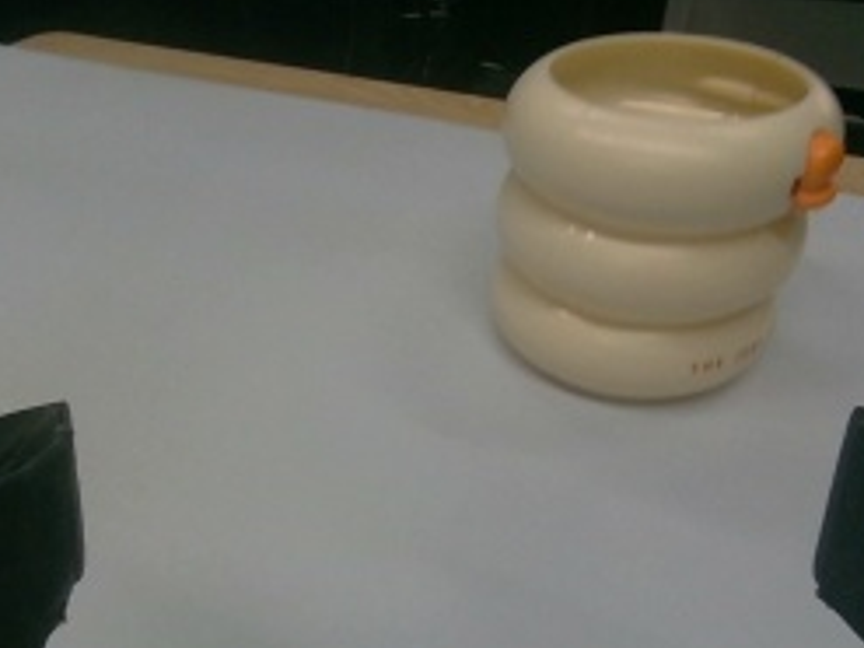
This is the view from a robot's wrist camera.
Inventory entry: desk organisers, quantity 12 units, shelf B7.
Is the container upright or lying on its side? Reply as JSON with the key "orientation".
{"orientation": "upright"}
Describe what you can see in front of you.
A glossy cream container with an orange piece on its side stands on a pale surface, with dark gripper fingers at the left and right edges.
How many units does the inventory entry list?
12 units
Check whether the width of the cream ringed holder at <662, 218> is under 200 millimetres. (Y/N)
Y
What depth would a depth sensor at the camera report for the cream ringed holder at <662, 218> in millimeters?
Estimated at 221 millimetres.
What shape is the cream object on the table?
Round, like three stacked rings
